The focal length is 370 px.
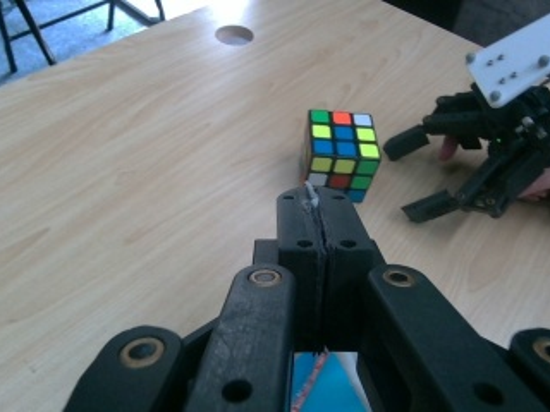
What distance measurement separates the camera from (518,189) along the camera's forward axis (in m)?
0.281

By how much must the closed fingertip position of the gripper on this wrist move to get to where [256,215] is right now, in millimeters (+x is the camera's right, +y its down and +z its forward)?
(-25, 0, 206)

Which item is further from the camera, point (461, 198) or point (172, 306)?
point (461, 198)

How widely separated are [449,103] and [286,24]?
27.6 centimetres

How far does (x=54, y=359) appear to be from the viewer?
239mm

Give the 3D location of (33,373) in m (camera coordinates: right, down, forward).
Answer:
(-0.153, 0.106, 0.234)

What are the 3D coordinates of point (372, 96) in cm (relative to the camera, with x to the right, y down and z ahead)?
(11.3, -12.7, 43.3)

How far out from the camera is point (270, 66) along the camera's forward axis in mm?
451

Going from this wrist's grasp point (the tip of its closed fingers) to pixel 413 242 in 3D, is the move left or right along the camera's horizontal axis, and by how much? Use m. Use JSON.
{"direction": "right", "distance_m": 0.108}

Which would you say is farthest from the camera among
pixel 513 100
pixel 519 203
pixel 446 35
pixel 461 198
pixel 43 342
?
pixel 446 35

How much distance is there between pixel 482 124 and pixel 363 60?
211mm

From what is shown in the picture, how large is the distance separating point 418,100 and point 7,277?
1.432 ft

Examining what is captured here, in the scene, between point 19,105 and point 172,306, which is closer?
point 172,306

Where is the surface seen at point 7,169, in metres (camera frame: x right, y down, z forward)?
(-0.235, -0.033, 0.326)

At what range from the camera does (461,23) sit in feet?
4.139

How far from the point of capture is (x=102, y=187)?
32.3 cm

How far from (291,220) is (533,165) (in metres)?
0.266

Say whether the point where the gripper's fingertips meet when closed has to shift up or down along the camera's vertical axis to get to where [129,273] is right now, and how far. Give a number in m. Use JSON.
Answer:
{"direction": "down", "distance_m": 0.043}

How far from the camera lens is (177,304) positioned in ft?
0.878

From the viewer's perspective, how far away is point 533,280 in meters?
0.305

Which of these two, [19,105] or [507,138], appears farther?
[19,105]

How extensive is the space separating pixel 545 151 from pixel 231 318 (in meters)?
0.300

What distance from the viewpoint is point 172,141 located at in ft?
1.190

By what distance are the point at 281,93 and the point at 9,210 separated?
28.5 cm

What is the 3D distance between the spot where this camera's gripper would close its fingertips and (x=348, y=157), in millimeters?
190

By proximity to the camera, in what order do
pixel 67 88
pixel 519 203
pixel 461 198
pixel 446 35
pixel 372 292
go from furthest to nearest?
pixel 446 35 > pixel 67 88 > pixel 519 203 > pixel 461 198 > pixel 372 292

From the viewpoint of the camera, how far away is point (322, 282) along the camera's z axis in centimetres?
8.2
